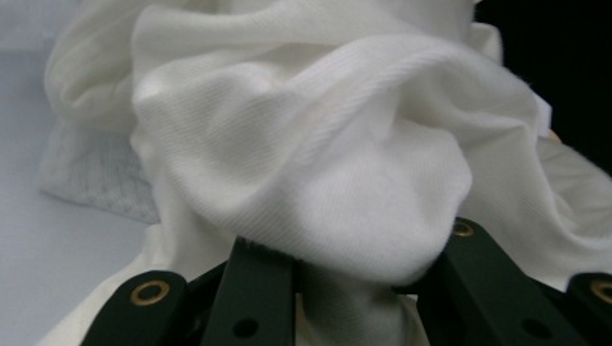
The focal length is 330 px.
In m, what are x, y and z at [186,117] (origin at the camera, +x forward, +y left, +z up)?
(0.075, 0.027, 0.013)

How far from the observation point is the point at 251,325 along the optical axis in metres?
0.05

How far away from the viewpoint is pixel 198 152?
0.246ft

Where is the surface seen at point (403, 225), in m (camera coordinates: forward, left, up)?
(0.069, -0.020, -0.011)

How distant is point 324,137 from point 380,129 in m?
0.02

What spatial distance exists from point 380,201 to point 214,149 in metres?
0.04

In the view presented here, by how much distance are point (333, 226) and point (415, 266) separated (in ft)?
0.07

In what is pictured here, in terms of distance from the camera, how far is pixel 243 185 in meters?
0.07

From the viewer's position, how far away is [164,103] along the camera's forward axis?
0.08 metres

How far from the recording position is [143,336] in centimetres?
5.2

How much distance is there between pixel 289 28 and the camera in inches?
2.94

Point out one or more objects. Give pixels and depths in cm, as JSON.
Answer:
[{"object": "white cloth", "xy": [328, 179], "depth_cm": 6.7}]

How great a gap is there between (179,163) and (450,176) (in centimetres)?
6.2

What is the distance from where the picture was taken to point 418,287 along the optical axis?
75 millimetres

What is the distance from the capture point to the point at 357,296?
0.07 meters
